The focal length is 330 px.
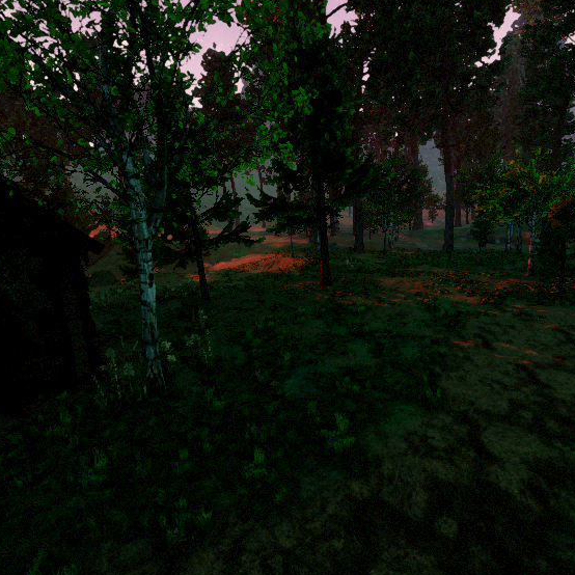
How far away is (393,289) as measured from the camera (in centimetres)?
1572

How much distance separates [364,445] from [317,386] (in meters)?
2.24

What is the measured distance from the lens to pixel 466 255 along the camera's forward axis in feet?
88.2

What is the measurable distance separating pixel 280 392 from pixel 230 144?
46.3 meters

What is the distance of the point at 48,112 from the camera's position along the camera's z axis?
16.2 ft

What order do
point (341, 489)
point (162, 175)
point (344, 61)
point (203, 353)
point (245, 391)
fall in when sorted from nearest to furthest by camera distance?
point (341, 489) < point (162, 175) < point (245, 391) < point (203, 353) < point (344, 61)

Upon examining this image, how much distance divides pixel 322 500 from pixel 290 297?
10796mm

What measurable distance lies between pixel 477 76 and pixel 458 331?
109ft

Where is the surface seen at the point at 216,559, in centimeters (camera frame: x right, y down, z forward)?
(-84, 318, 381)

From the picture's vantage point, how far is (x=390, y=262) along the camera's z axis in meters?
23.7

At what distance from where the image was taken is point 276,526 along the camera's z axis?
13.8 ft

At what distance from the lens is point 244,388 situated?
7715mm

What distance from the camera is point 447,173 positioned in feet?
105

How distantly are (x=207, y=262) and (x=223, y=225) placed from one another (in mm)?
28792

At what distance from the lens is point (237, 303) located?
14748mm

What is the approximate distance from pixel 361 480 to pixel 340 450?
20.3 inches

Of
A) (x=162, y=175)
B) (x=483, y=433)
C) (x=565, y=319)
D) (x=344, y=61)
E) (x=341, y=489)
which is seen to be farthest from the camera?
(x=344, y=61)

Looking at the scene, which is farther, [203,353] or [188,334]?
[188,334]

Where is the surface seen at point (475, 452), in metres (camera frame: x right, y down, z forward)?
(2.95, 2.59, 5.38)

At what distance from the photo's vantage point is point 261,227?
226 feet

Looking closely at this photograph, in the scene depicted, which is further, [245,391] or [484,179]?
[484,179]

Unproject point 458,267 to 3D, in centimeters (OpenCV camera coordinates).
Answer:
(974, -115, 1961)

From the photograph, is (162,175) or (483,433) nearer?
(483,433)
